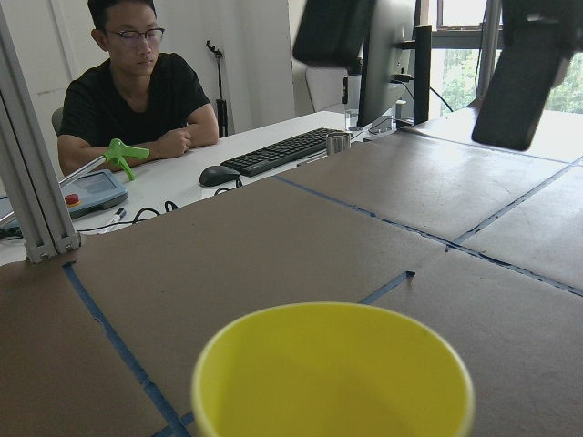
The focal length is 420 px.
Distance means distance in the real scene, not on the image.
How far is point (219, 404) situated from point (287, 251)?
445 millimetres

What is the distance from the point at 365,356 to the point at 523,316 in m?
0.35

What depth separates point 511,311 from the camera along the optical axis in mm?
429

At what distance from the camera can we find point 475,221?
0.61 metres

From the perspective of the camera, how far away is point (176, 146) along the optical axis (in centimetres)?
131.4

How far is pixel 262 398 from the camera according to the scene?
5.53 inches

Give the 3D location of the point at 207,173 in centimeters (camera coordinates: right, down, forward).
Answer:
(-21.9, -12.3, 109.8)

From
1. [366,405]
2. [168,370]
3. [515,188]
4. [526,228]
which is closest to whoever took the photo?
[366,405]

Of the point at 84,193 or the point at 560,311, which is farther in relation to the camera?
the point at 84,193

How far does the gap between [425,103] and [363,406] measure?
3.686ft

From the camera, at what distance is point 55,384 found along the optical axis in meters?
0.39

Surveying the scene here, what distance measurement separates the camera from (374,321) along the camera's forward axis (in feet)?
0.48

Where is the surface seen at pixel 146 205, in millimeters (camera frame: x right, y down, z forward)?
(-346, -37, 1006)

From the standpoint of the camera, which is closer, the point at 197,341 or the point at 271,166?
the point at 197,341

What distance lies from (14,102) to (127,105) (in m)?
0.84

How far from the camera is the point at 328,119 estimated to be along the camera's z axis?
1.63 meters

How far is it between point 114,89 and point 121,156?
0.27 meters

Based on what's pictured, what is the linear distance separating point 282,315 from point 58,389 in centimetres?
33.8

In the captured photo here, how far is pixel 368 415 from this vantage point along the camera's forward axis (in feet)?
0.47

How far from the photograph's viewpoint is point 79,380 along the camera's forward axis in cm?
39.3

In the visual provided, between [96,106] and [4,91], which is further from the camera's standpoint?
[96,106]

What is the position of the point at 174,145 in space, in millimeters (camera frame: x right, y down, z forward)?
(-363, -235, 1312)

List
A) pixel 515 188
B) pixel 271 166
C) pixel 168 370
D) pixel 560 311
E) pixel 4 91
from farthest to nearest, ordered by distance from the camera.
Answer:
pixel 271 166 → pixel 515 188 → pixel 4 91 → pixel 560 311 → pixel 168 370
